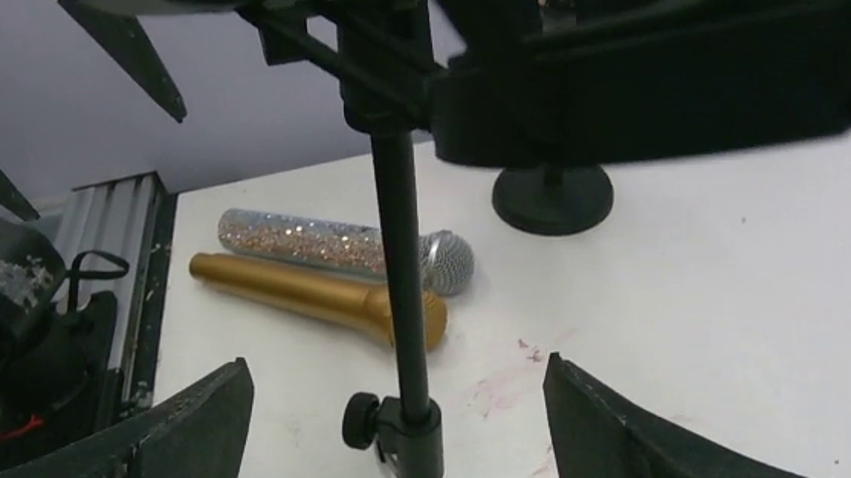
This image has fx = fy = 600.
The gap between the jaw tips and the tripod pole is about 3.8 centimeters.
